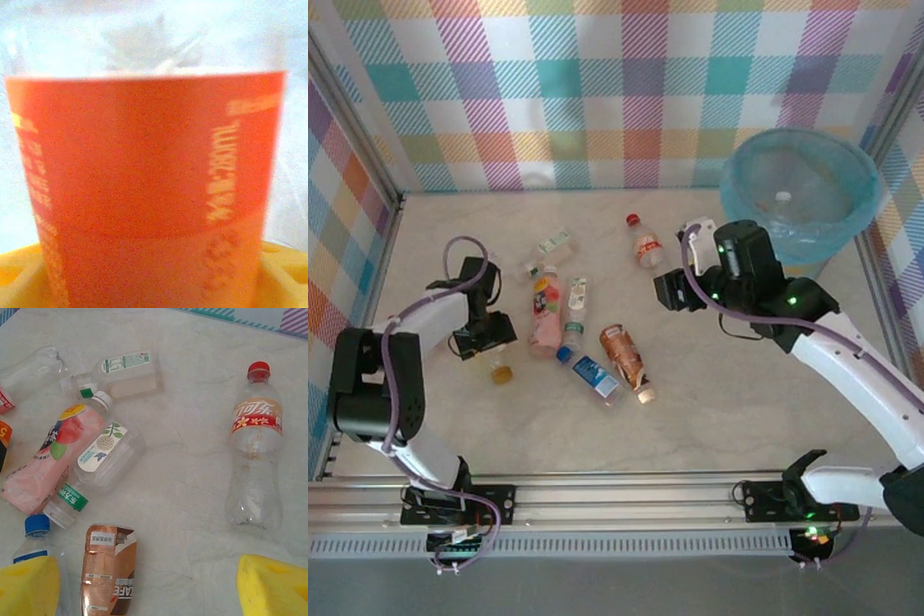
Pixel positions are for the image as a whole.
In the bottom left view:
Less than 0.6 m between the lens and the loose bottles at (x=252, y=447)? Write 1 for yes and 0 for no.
1
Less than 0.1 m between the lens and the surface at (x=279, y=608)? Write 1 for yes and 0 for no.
1
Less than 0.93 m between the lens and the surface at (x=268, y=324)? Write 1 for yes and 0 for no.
1
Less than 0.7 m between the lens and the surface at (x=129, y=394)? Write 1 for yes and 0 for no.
1
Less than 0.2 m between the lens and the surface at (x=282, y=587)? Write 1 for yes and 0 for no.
1
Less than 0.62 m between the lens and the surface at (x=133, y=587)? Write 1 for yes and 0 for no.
1
